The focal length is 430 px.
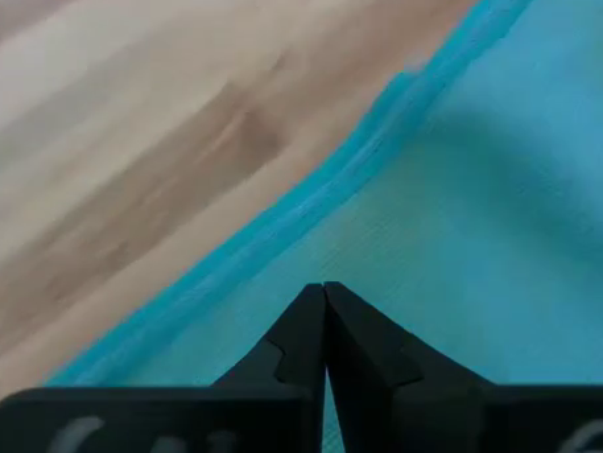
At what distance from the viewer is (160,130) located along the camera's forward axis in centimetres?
16.9

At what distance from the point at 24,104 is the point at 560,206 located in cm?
21.4

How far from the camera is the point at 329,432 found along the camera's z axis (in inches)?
4.89

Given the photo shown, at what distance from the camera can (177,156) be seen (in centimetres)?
16.4

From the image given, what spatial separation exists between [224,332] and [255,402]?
0.107 meters

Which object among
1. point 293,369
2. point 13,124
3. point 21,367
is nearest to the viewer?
point 293,369

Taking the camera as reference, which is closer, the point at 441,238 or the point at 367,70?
the point at 441,238

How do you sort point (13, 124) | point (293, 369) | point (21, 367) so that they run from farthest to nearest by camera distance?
point (13, 124) > point (21, 367) > point (293, 369)

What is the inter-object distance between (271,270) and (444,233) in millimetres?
59

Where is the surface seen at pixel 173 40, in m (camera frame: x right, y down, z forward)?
(-0.057, -0.083, 0.187)

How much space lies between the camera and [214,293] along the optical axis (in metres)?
0.141

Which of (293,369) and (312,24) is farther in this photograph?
(312,24)

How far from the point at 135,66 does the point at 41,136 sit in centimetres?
4.9

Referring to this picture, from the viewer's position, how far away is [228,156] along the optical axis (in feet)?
0.534

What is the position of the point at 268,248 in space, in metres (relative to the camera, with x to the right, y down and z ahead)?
(-0.011, 0.008, 0.146)

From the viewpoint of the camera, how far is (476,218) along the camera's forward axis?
0.484ft

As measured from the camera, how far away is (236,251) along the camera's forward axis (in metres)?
0.146

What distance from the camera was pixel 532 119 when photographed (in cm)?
16.1

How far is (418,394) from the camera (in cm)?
5.4

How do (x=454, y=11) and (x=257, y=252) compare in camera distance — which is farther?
(x=454, y=11)

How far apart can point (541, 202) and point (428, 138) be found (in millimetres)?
44

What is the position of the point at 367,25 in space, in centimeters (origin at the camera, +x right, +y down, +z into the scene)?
(2.8, -8.5, 18.3)

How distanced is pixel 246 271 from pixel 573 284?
0.104 metres
